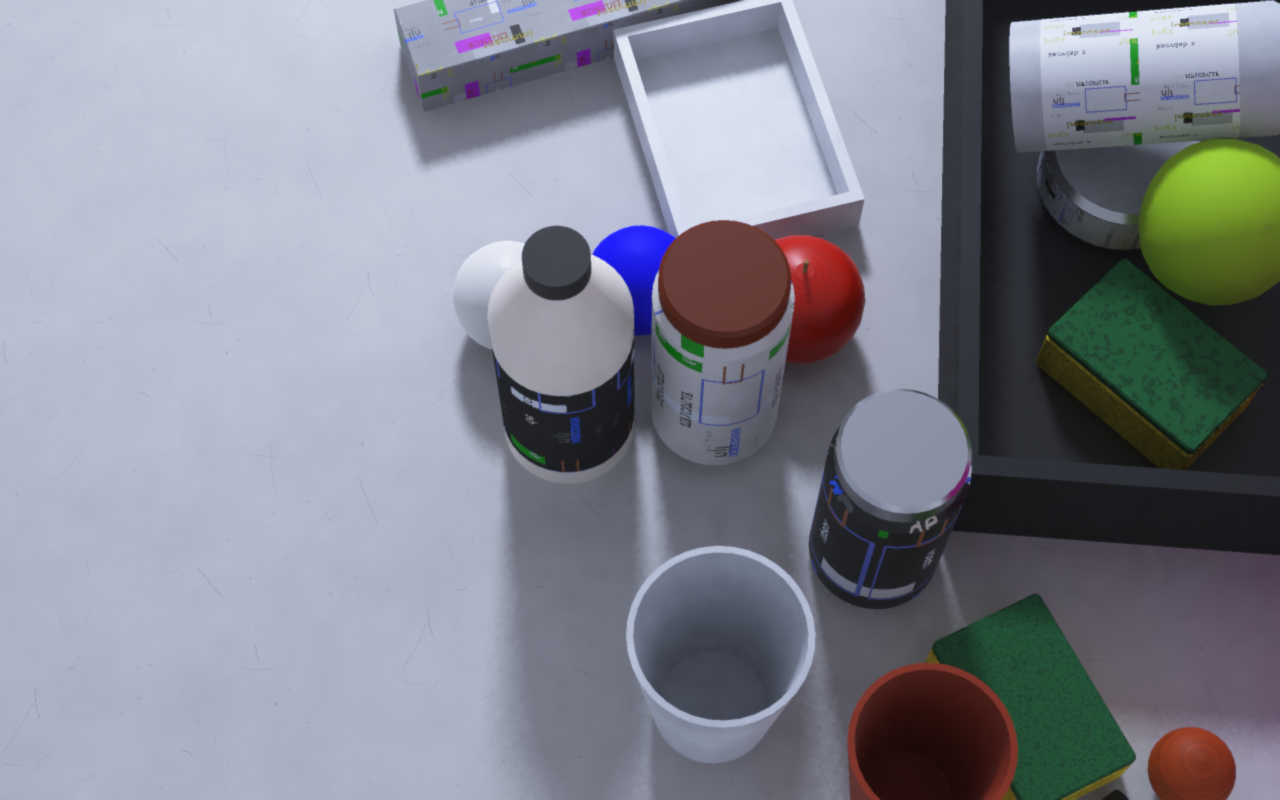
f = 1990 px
1. Work out how far the ball located at (1191, 766) is from the camera's viewpoint.
about 0.905 meters
2. Is the jar located at (889, 498) more than 1 meter from where the picture was taken?
no
3. How far apart, point to point, are the ball located at (1191, 766) and the sponge located at (1149, 367)?
about 0.200 meters
4. distance from pixel (1063, 297) to pixel (359, 788)?
about 0.441 meters
5. What's the distance to pixel (1205, 124) from the camera position?
about 0.974 meters
6. What is the depth value of the cup located at (719, 649)?
about 0.961 meters
7. Please estimate how far pixel (1050, 237) lies from pixel (676, 106).
about 0.215 meters
